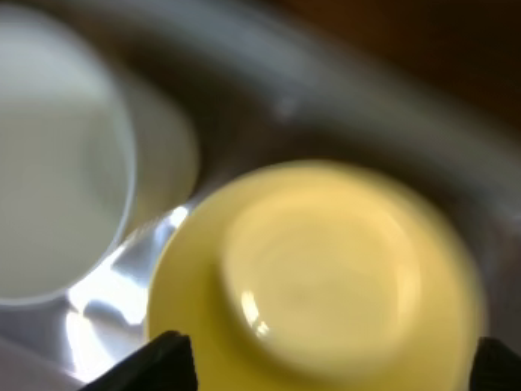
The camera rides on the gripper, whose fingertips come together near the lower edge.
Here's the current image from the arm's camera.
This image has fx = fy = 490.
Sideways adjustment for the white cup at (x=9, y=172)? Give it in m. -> 0.086 m left
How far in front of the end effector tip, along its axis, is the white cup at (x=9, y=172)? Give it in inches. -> 2.0 in
